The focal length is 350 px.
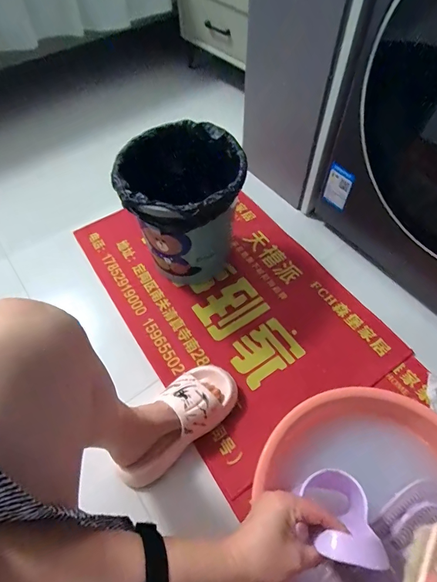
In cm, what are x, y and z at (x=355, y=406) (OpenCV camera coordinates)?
(23.3, 19.7, 59.3)

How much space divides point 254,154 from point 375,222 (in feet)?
1.420

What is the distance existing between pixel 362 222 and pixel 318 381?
41.7 centimetres

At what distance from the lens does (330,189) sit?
2.850 feet

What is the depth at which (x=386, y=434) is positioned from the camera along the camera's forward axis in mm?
597

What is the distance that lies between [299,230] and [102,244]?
0.537 metres

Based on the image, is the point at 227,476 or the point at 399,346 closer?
the point at 227,476

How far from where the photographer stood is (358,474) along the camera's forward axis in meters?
0.612

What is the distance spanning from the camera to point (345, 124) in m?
0.732

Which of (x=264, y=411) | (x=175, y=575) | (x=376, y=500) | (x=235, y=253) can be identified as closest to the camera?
(x=175, y=575)

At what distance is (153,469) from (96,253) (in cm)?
57.7

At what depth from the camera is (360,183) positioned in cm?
79.4

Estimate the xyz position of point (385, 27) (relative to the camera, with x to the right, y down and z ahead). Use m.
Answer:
(0.266, -0.422, 0.555)

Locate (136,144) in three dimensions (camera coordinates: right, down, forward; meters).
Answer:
(-0.164, -0.293, 0.694)

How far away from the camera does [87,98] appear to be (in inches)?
54.52

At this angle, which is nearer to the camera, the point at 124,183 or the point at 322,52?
the point at 124,183

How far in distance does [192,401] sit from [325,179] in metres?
0.619

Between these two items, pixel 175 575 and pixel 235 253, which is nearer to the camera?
pixel 175 575

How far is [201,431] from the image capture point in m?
0.656

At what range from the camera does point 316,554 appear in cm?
36.1

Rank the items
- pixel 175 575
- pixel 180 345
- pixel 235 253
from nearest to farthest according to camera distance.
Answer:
pixel 175 575 → pixel 180 345 → pixel 235 253

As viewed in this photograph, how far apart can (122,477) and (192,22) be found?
5.181ft

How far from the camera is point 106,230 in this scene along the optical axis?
992 millimetres
